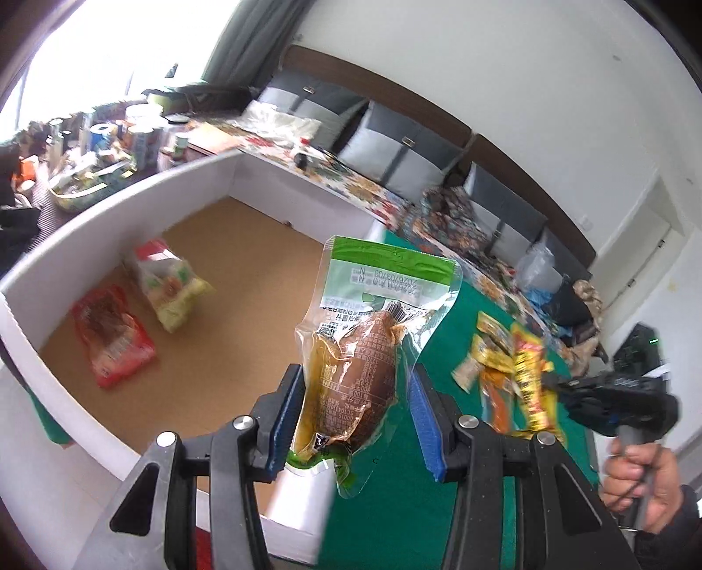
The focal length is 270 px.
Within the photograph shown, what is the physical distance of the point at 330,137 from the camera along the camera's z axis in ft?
4.127

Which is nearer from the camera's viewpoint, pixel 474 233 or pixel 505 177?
pixel 474 233

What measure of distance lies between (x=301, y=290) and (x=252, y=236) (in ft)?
0.442

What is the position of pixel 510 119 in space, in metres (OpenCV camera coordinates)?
(0.955, -1.111, 1.158)

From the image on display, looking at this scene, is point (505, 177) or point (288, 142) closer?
point (288, 142)

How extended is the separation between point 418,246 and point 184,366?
0.899 m

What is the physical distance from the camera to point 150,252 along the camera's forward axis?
9.42 inches

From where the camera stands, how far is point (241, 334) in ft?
0.965

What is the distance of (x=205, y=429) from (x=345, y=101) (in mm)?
1555

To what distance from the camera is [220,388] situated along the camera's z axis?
0.238 m

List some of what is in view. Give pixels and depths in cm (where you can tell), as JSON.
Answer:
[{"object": "clear egg pouch", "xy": [356, 364]}, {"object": "box", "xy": [132, 206], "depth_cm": 22.7}]

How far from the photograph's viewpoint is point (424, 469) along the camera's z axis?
0.284 metres

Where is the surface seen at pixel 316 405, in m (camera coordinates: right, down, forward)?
(-0.015, 0.042, 0.104)

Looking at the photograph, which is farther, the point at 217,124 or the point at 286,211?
the point at 217,124

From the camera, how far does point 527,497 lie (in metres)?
0.048

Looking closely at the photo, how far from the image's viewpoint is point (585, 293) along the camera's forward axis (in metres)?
1.241

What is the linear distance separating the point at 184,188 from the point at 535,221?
67.42 inches

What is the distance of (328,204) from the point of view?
1.497 feet
